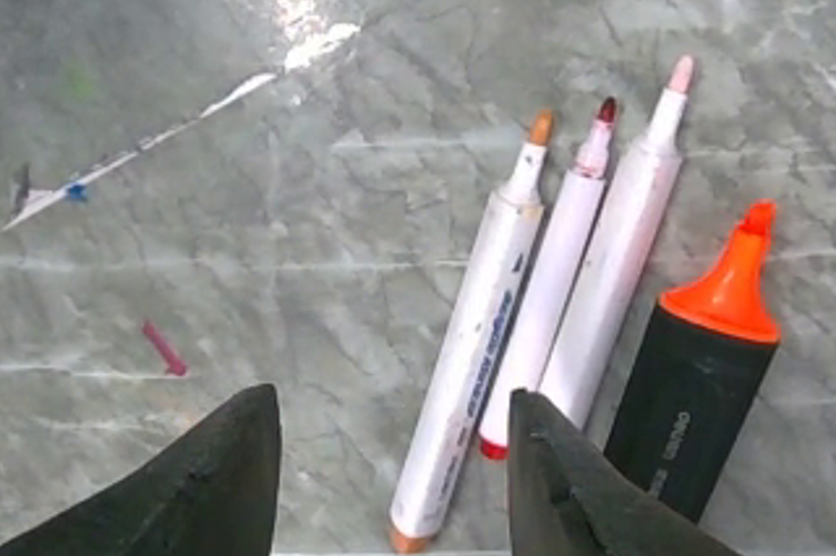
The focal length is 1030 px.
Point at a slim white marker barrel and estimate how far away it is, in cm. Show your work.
Position in the image: (489, 293)
Edges: (406, 551), (547, 112)
Span in the image = sqrt((547 - 406)**2 + (551 - 112)**2) = 461 px
Actual span ~ 11.1 cm
Distance from the camera = focal length * actual span / span in the image = 1030 * 11.1 / 461 = 24.8 cm
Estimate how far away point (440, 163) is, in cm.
23.7
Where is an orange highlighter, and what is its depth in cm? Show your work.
Position in the image: (709, 343)
Edges: (649, 325), (762, 375)
Span in the image = sqrt((762 - 649)**2 + (375 - 325)**2) = 124 px
Actual span ~ 2.6 cm
Distance from the camera = focal length * actual span / span in the image = 1030 * 2.6 / 124 = 21.6 cm
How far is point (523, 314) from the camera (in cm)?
23.3
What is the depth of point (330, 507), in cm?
26.6
